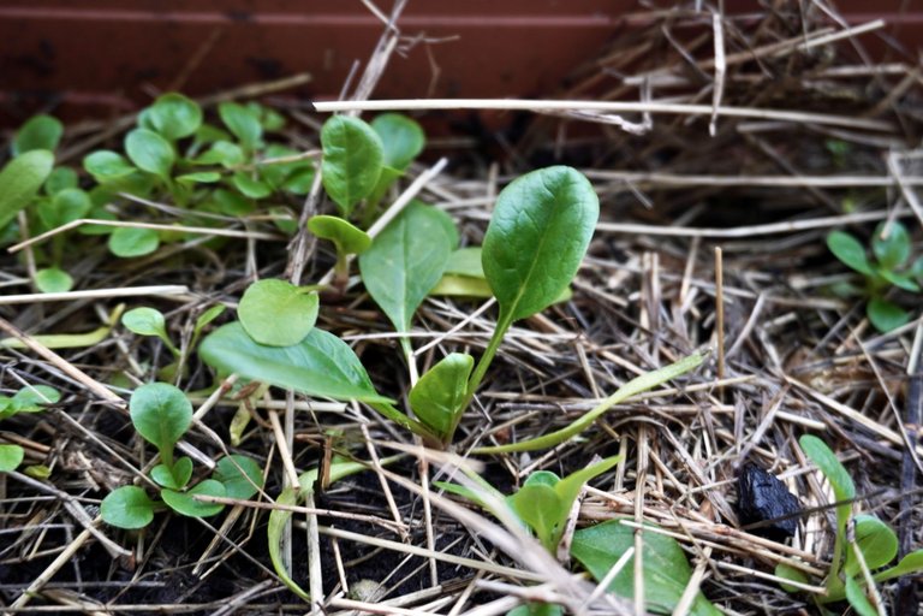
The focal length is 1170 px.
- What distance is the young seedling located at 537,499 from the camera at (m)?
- Around 0.24 meters
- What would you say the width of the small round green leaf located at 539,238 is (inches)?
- Around 1 inch
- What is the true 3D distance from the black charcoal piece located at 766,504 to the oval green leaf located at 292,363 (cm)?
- Around 11 centimeters
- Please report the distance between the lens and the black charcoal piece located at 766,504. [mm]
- Around 259 millimeters
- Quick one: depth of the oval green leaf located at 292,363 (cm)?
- Around 25 centimeters
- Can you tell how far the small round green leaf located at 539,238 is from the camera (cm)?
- Around 27 centimeters
